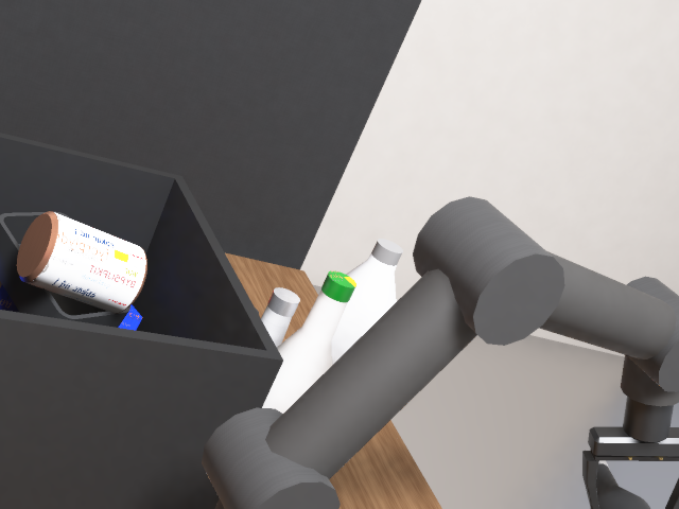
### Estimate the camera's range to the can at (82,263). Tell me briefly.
96.9 centimetres.

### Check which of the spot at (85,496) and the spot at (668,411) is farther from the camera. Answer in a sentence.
I'd go with the spot at (668,411).

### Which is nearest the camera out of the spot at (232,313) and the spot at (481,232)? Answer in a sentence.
The spot at (481,232) is nearer.

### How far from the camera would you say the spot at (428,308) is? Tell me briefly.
Approximately 80.0 centimetres.

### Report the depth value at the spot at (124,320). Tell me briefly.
Around 114.5 centimetres.

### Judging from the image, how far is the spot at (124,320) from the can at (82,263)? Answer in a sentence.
I'd say 18.8 centimetres.

